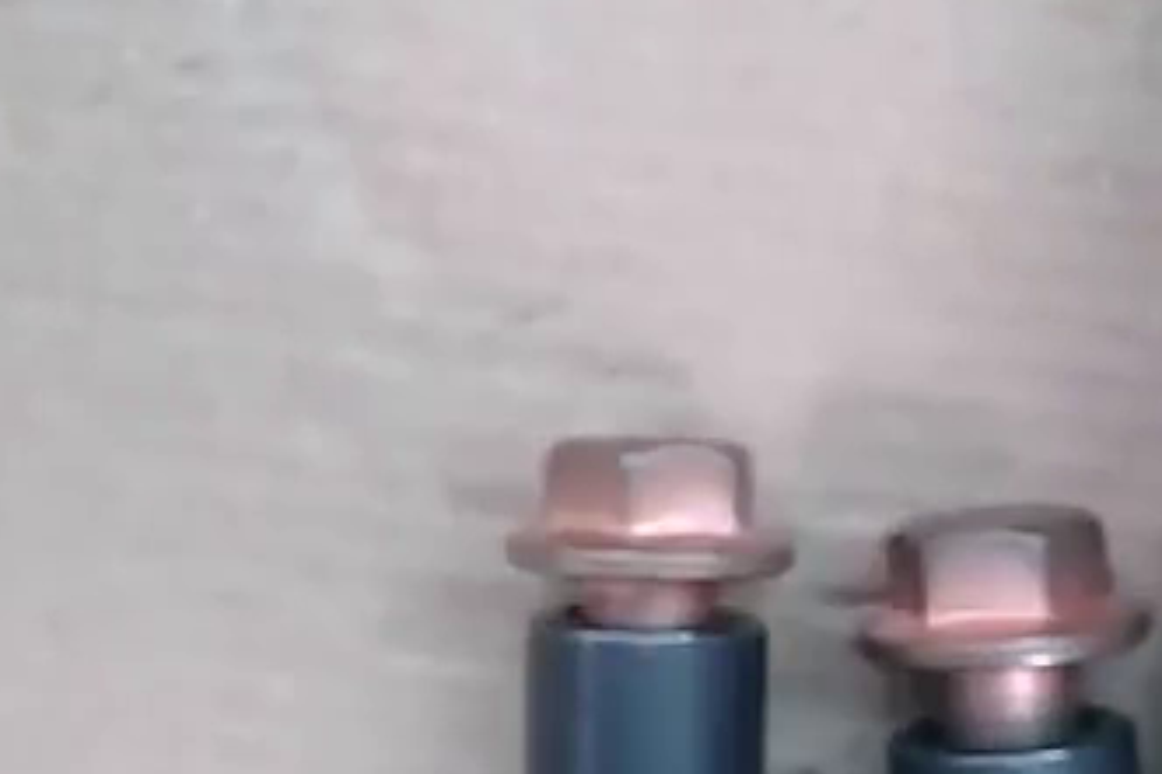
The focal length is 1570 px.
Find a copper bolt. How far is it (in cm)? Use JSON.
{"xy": [999, 604], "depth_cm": 11.7}
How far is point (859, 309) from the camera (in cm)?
13.7
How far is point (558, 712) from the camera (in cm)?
11.8
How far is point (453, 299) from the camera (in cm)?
13.8
